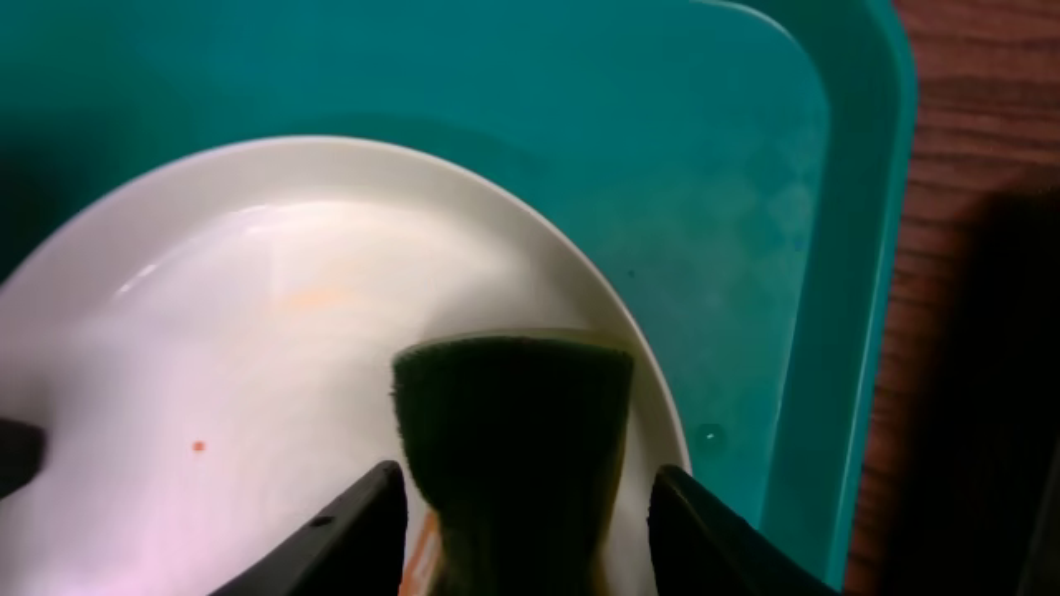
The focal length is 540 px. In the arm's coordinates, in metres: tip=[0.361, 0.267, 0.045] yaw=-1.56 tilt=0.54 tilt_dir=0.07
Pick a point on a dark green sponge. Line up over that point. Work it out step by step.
Dark green sponge: at (515, 437)
Where the gripper would land: (531, 448)
Gap right in the image ≈ -0.004 m
Gap up in the image ≈ 0.002 m
Image right, in the arm's axes = (cos(yaw), sin(yaw)) = (cos(-1.56), sin(-1.56)) = (0.011, -1.000)
Image up, in the arm's axes = (-sin(yaw), cos(yaw)) = (1.000, 0.011)
Move = gap right × image right + gap up × image up = -0.004 × (0.011, -1.000) + 0.002 × (1.000, 0.011) = (0.002, 0.004) m
Goal = tip + move = (0.361, 0.267) + (0.002, 0.004) = (0.363, 0.271) m
Distance to move = √(0.002² + 0.004²) = 0.004 m
Lined up already (within 0.02 m)? 0.004 < 0.02, so yes
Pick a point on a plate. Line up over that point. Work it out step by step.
Plate: at (250, 333)
Where the gripper would land: (531, 448)
Gap right in the image ≈ -0.079 m
Gap up in the image ≈ 0.029 m
Image right, in the arm's axes = (cos(yaw), sin(yaw)) = (cos(-1.56), sin(-1.56)) = (0.011, -1.000)
Image up, in the arm's axes = (-sin(yaw), cos(yaw)) = (1.000, 0.011)
Move = gap right × image right + gap up × image up = -0.079 × (0.011, -1.000) + 0.029 × (1.000, 0.011) = (0.028, 0.079) m
Goal = tip + move = (0.361, 0.267) + (0.028, 0.079) = (0.389, 0.346) m
Distance to move = √(0.028² + 0.079²) = 0.084 m
Lined up already (within 0.02 m)? 0.084 ≥ 0.02, so no
